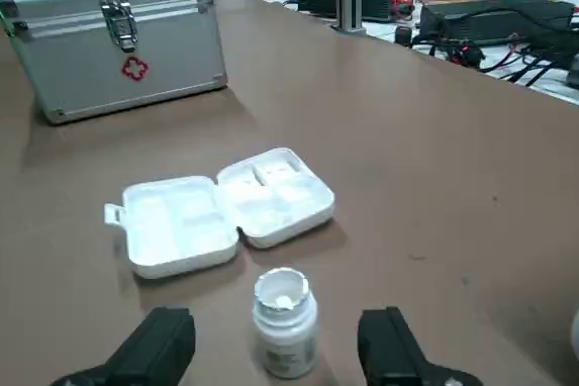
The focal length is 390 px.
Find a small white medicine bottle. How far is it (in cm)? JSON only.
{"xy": [282, 323], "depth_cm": 18.6}
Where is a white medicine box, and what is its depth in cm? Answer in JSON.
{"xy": [228, 213], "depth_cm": 31.0}
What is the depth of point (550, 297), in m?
0.240
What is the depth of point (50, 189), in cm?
38.6
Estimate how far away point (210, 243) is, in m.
0.282
